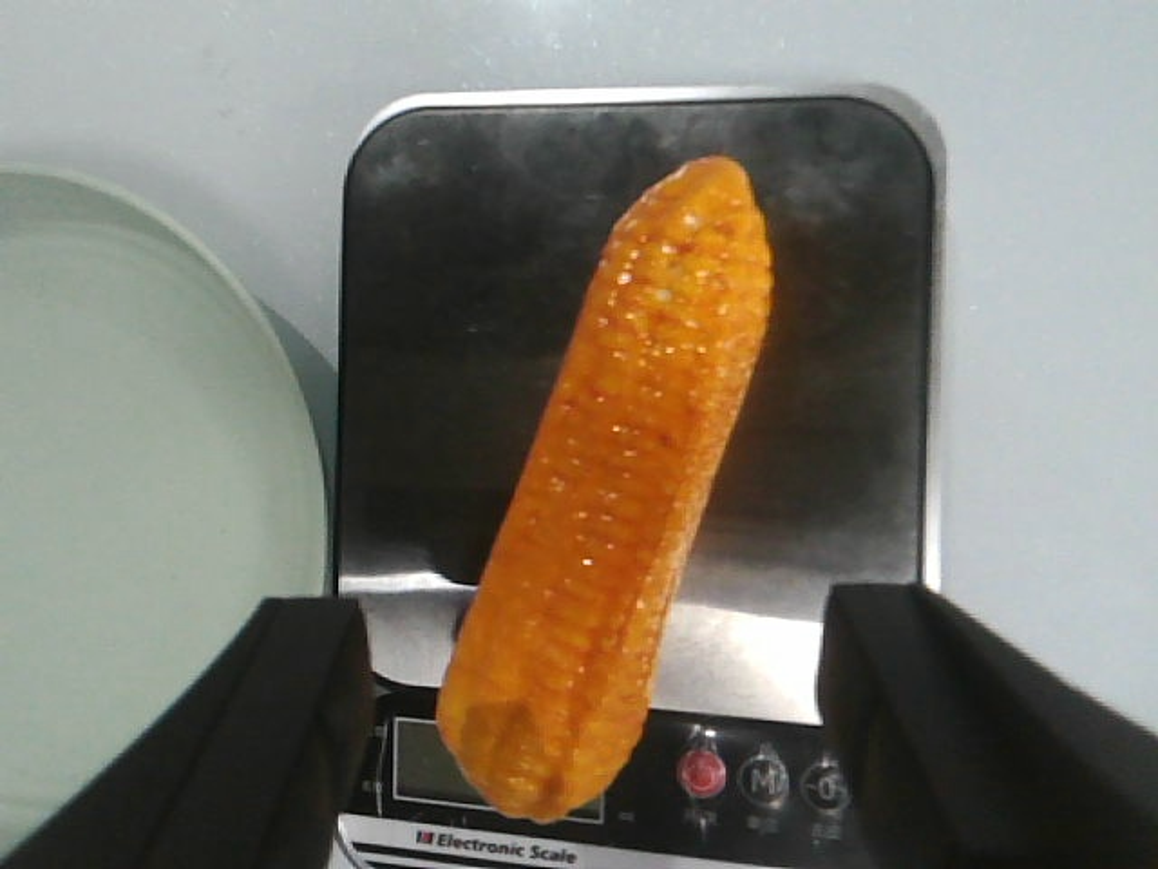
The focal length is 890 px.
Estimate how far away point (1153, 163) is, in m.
0.225
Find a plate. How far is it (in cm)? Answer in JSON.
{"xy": [163, 493], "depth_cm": 26.2}
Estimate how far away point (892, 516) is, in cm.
19.8
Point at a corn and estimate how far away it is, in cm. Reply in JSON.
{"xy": [545, 697], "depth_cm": 17.0}
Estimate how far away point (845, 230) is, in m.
0.200
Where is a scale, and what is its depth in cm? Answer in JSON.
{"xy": [484, 198], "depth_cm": 21.3}
